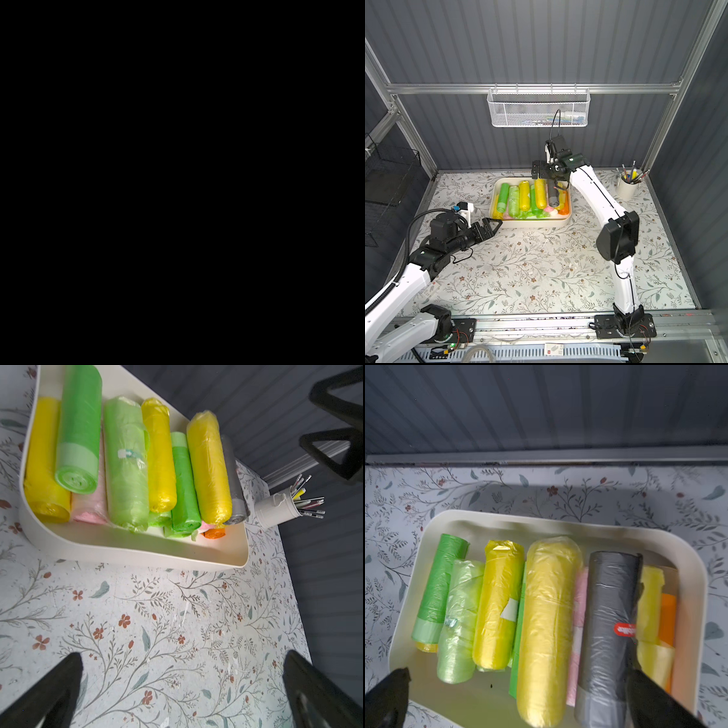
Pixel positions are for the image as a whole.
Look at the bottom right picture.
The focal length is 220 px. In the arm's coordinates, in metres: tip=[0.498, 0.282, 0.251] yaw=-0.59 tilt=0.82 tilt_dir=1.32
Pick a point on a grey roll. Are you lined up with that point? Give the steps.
Grey roll: pixel (606, 636)
Spot straight below the gripper: (563, 654)
Error right in the image ≈ 0.038 m
Error up in the image ≈ 0.016 m
Image right, in the arm's axes = (cos(yaw), sin(yaw)) = (cos(-0.59), sin(-0.59)) = (0.831, -0.556)
Image up, in the arm's axes = (-sin(yaw), cos(yaw)) = (0.556, 0.831)
Move = error right · image right + error up · image up = 0.038 · (0.831, -0.556) + 0.016 · (0.556, 0.831) = (0.040, -0.008) m
Target = tip + move = (0.498, 0.282) + (0.040, -0.008) = (0.538, 0.274) m
Distance to move = √(0.040² + (-0.008)²) = 0.041 m
Lined up (within 0.02 m)? 0.041 ≥ 0.02, so no
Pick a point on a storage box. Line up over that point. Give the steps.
Storage box: pixel (520, 519)
Spot straight below the gripper: (563, 654)
Error right in the image ≈ -0.057 m
Error up in the image ≈ 0.153 m
Image right, in the arm's axes = (cos(yaw), sin(yaw)) = (cos(-0.59), sin(-0.59)) = (0.831, -0.556)
Image up, in the arm's axes = (-sin(yaw), cos(yaw)) = (0.556, 0.831)
Move = error right · image right + error up · image up = -0.057 · (0.831, -0.556) + 0.153 · (0.556, 0.831) = (0.038, 0.159) m
Target = tip + move = (0.498, 0.282) + (0.038, 0.159) = (0.536, 0.441) m
Distance to move = √(0.038² + 0.159²) = 0.163 m
Lined up already (within 0.02 m)? 0.163 ≥ 0.02, so no
